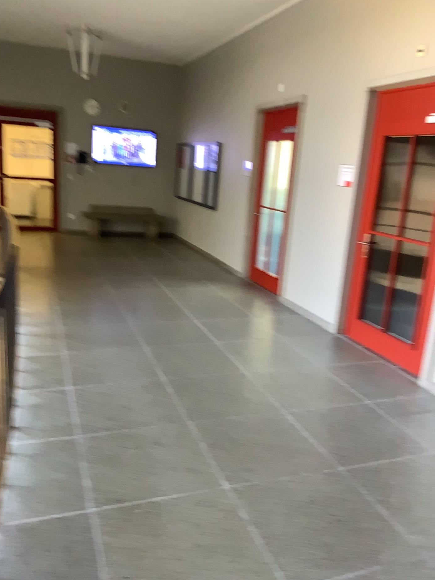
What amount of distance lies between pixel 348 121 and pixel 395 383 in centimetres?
253

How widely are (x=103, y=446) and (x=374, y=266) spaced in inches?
118

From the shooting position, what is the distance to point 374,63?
438cm

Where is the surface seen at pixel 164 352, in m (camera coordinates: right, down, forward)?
(-0.46, 0.54, 4.26)

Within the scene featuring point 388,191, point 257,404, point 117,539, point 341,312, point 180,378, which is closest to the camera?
point 117,539

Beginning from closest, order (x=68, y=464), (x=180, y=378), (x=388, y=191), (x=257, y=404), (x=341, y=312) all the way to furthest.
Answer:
(x=68, y=464)
(x=257, y=404)
(x=180, y=378)
(x=388, y=191)
(x=341, y=312)

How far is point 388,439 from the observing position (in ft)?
10.4

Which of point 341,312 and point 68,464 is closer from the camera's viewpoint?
point 68,464

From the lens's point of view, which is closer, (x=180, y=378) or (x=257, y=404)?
(x=257, y=404)

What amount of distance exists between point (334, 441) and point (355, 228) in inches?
92.6

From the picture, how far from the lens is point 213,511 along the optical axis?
2.39 meters

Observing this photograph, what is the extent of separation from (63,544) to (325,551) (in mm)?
1133

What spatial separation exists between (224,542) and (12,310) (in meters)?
2.03

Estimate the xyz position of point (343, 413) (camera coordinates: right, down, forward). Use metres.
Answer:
(0.88, 0.86, 3.46)

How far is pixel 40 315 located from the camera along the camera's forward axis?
4824 millimetres

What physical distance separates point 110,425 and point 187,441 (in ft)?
1.63

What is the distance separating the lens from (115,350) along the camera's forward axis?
13.8ft

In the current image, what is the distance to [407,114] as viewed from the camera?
418 cm

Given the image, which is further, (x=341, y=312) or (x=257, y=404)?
(x=341, y=312)

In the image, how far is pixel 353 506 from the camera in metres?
2.51

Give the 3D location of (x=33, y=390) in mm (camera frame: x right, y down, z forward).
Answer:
(-1258, 684, 3399)

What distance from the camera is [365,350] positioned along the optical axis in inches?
184

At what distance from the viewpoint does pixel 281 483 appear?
104 inches
